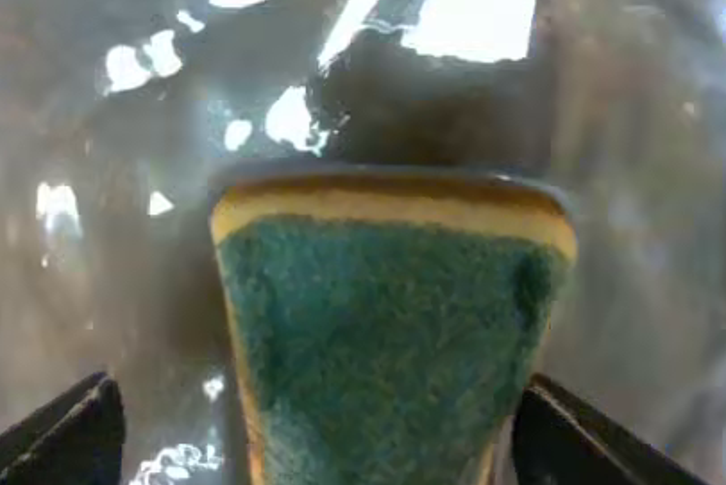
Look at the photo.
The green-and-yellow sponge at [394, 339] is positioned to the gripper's right.
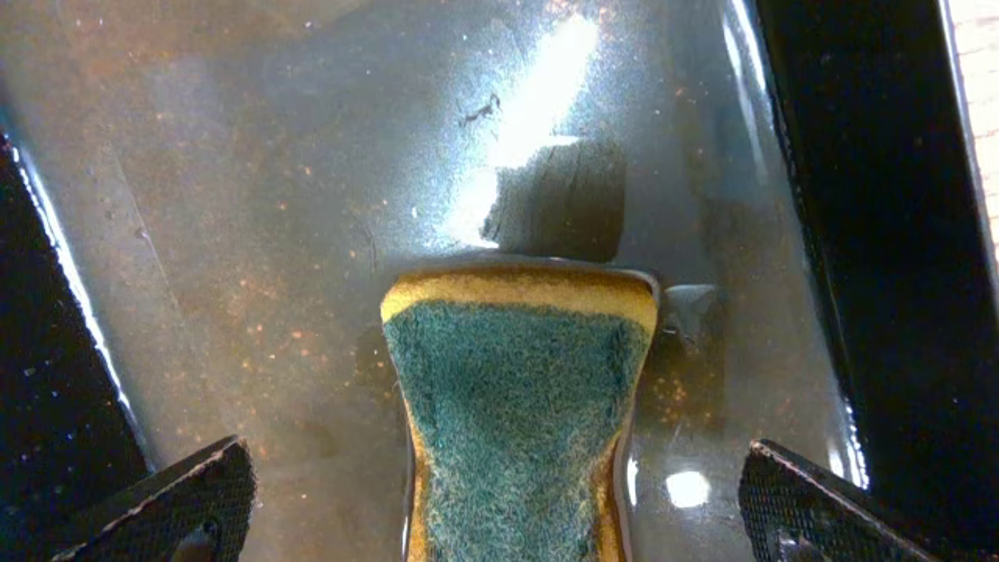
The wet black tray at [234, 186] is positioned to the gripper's left.
